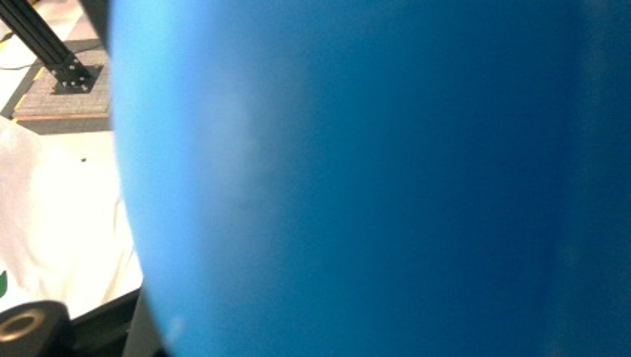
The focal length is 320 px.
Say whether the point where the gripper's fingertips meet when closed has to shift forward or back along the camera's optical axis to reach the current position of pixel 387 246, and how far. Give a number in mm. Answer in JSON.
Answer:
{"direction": "back", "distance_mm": 69}

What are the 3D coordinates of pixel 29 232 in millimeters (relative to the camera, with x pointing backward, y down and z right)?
(-304, 52, -270)

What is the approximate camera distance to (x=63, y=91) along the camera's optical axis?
1.39 m

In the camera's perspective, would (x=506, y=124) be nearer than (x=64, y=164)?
Yes

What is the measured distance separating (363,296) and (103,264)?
366 mm

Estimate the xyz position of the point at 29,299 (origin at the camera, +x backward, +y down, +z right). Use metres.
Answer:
(-0.278, 0.105, -0.247)

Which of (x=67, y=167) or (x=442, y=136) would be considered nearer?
(x=442, y=136)

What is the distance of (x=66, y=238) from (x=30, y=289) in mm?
52

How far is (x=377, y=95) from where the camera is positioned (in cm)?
4.1

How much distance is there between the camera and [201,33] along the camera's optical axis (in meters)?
0.05

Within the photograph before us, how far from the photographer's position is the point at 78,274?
1.017 feet

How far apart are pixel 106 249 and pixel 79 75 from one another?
147.5 centimetres

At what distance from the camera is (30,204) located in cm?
31.7

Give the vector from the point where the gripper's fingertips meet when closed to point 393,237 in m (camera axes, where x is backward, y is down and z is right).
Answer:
(0.069, 0.001, 0.002)

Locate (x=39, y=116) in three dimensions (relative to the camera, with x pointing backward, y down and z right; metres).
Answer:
(-1.309, -0.250, -1.123)

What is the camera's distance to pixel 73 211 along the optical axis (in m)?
0.33

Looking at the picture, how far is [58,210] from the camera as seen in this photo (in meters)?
0.33

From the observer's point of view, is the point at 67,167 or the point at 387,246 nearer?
the point at 387,246

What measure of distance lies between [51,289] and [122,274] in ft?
0.20

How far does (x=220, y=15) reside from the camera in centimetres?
4.5

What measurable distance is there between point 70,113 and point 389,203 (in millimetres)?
1659

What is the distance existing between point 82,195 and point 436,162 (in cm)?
40.6

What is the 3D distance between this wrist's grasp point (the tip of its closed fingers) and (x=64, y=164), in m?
0.38

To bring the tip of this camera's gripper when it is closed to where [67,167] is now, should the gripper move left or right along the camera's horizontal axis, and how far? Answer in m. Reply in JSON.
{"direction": "left", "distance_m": 0.281}

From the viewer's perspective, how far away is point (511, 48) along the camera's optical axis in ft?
0.14
